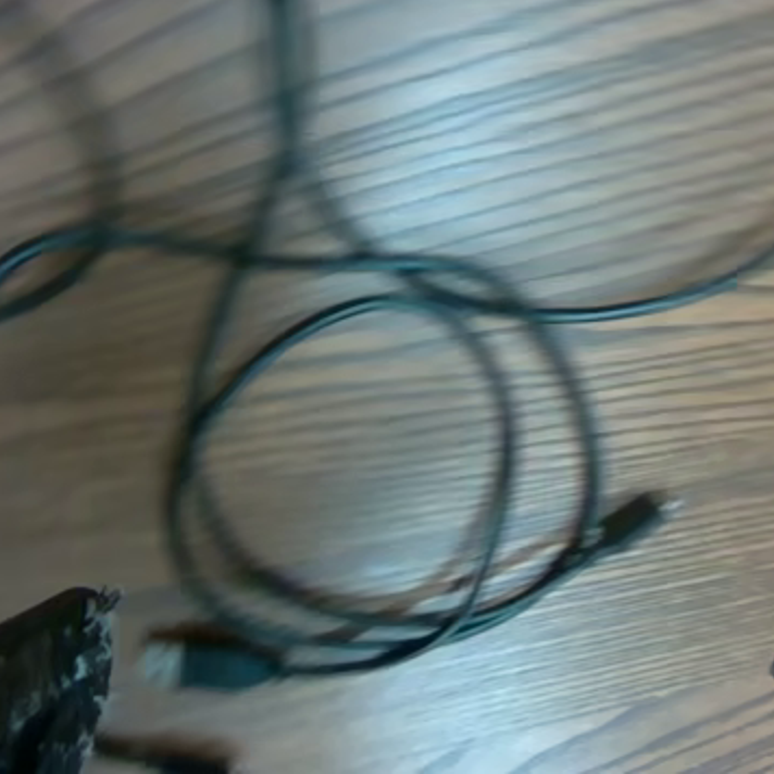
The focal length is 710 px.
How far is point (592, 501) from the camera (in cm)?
25.6
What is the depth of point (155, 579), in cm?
23.3
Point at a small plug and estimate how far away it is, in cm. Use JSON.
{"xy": [644, 512], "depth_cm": 26.1}
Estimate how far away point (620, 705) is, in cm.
28.0
